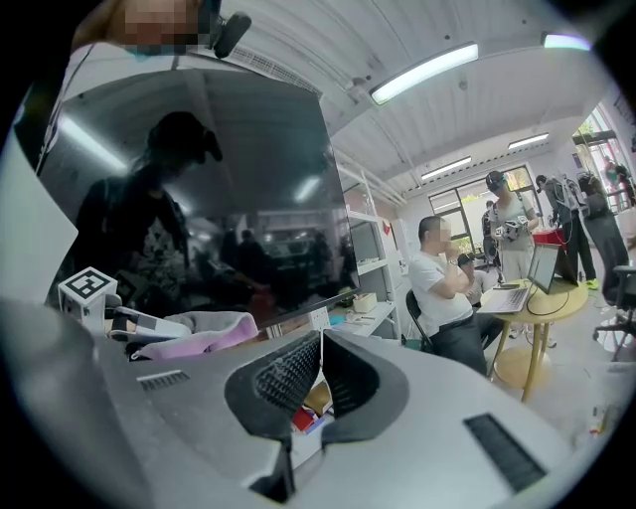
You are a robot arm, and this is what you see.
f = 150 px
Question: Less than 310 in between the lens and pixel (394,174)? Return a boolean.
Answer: True

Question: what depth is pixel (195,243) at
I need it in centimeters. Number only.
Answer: 19.7

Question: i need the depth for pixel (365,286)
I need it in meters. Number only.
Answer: 1.732

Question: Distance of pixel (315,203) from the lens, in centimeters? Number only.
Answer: 34.2

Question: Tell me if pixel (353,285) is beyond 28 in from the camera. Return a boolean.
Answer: False

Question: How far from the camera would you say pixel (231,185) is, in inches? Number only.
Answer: 9.4

